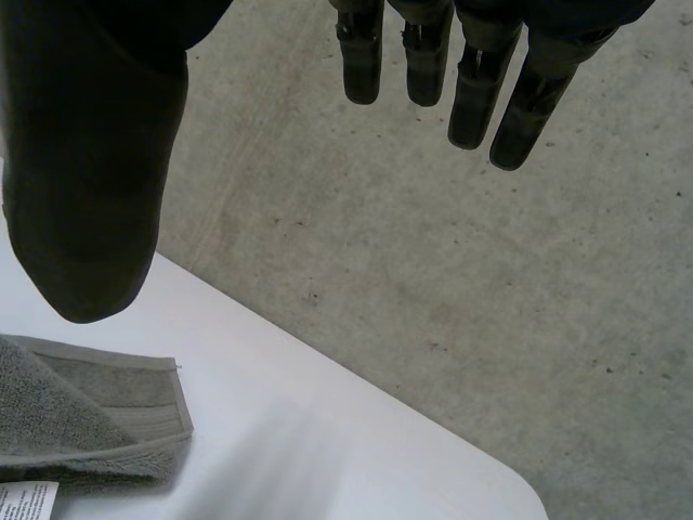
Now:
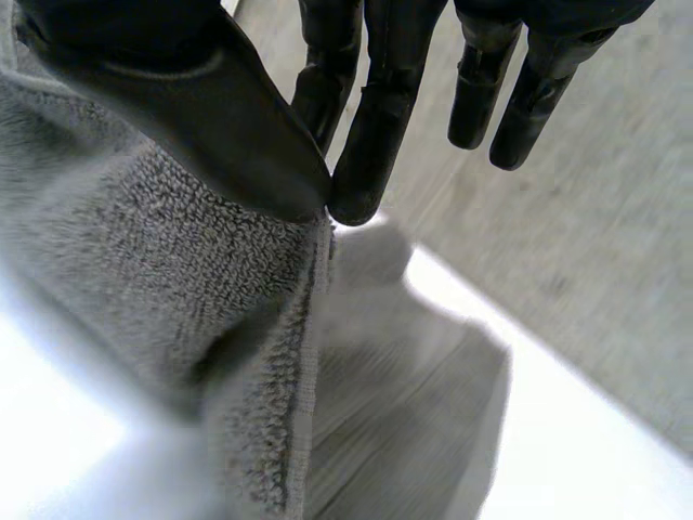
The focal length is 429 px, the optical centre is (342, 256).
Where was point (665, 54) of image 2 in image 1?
[356, 118]
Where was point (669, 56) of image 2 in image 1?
[359, 120]
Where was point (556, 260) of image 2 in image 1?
[308, 277]
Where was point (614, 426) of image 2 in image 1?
[359, 397]
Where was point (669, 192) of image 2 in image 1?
[374, 219]
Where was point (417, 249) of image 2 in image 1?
[197, 282]
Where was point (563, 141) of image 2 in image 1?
[299, 182]
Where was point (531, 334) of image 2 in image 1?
[300, 338]
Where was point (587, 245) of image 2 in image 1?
[328, 263]
